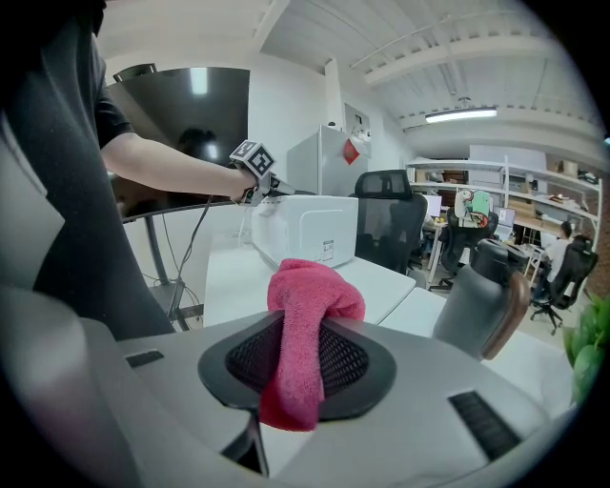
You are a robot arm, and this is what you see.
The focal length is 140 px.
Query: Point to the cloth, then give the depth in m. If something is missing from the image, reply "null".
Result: 302,315, 0.09 m
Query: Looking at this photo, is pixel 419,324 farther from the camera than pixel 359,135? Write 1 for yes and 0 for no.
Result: 0
